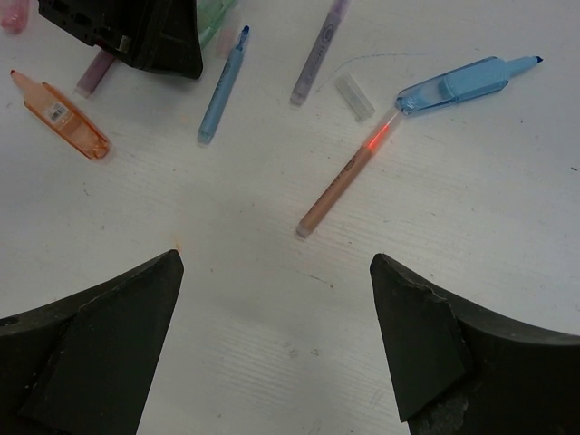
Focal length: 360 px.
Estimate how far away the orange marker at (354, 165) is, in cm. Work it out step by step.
True span ≈ 12.4 cm
Edge pixels: (299, 235), (399, 110)
Span in the image = √((399 - 299)² + (235 - 110)²) = 160 px
Depth = focal length · true span / span in the image = 360 · 12.4 / 160 = 27.9 cm
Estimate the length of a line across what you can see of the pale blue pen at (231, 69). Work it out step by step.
True span ≈ 10.7 cm
Edge pixels: (202, 142), (249, 26)
Span in the image = √((249 - 202)² + (142 - 26)²) = 125 px
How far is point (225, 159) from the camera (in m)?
0.282
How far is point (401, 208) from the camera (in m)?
0.265
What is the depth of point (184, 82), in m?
0.296
